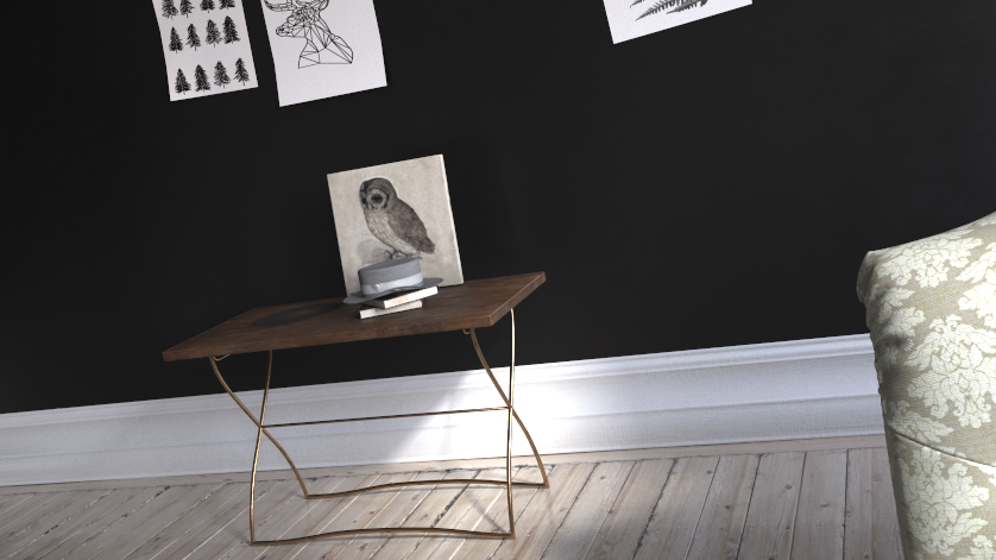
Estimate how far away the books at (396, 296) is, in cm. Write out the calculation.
Edge pixels: (344, 303), (437, 289)
Physical size ≈ 30.4 cm
Apparent size = √((437 − 344)² + (303 − 289)²) = 94 px
Focal length ≈ 1050 px
Depth = focal length × physical size ÷ apparent size = 1050 × 30.4 ÷ 94 = 339.6 cm
